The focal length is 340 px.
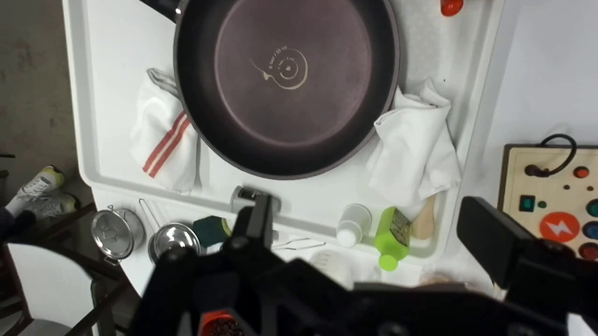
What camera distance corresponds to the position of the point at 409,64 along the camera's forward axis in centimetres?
44.5

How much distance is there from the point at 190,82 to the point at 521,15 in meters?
0.437

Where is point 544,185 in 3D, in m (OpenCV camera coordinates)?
(0.288, 0.019, 0.402)

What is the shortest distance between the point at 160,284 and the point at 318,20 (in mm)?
446

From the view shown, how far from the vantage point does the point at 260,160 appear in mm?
521

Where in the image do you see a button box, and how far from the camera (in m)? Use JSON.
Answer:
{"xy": [551, 206], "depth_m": 0.404}

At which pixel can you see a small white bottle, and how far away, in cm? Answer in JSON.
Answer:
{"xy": [352, 226], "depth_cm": 47.5}

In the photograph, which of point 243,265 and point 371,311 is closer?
point 371,311

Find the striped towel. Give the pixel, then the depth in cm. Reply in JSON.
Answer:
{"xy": [163, 135], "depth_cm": 54.3}

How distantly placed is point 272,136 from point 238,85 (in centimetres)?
9.3

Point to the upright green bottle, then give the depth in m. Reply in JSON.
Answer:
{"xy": [392, 235], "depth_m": 0.437}

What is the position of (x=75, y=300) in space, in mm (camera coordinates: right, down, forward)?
(-901, 535, 1386)

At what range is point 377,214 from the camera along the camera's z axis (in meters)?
0.519

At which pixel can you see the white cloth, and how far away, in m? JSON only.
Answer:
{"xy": [415, 144], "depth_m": 0.413}

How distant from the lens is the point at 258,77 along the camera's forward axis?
0.517 m

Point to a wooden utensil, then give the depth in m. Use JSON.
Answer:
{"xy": [423, 223], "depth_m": 0.490}

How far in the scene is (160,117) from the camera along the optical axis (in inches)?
21.08

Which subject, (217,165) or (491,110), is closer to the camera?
(491,110)

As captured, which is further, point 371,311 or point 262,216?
point 262,216

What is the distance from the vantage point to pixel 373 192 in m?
0.511

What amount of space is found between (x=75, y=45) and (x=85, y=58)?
0.026 metres

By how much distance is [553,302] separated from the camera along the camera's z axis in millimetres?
95

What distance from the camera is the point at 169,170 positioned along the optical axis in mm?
551
